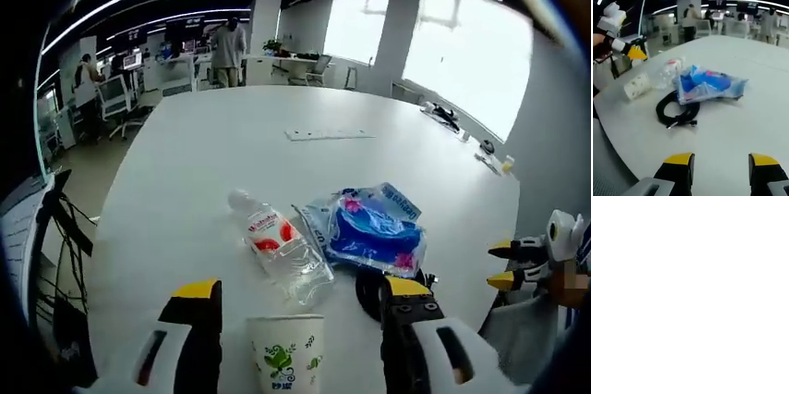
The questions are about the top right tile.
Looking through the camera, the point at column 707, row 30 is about 2.56 meters away.
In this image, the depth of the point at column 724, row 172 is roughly 0.15 meters.
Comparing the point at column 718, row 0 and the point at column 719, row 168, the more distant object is the point at column 718, row 0.
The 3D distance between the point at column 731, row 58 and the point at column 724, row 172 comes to 0.48 meters.
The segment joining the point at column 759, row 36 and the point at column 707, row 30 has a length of 1.35 meters.
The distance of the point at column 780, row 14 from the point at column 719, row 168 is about 6.17 meters.
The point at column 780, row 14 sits 2.95 meters from the camera.
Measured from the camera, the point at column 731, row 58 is 0.49 meters away.
